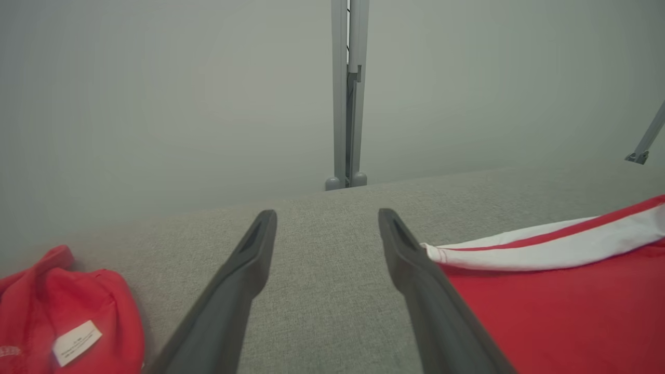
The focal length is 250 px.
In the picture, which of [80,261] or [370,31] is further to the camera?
[370,31]

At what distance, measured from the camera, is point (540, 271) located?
22.2cm

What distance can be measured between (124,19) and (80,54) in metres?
0.108

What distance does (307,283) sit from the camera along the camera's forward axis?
0.225m

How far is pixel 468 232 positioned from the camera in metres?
0.275

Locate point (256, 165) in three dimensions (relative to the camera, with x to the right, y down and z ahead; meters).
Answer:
(-0.185, -0.080, 0.618)

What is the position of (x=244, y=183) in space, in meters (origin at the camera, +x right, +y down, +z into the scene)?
(-0.221, -0.039, 0.637)

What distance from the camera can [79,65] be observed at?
1.459 ft

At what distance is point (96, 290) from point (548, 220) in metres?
0.445

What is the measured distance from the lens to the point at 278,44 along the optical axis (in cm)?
49.3

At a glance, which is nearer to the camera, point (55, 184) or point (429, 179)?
point (429, 179)

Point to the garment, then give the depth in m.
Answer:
(545, 302), 0.204 m

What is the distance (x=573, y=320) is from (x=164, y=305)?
0.334 meters

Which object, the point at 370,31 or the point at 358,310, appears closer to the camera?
the point at 358,310

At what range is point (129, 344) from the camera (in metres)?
0.161

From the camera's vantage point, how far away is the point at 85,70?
45.0 centimetres

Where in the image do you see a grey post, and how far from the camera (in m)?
(352, 91), 0.581 m

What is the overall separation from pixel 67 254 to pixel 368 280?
29.7 cm

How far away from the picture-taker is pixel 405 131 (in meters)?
0.654
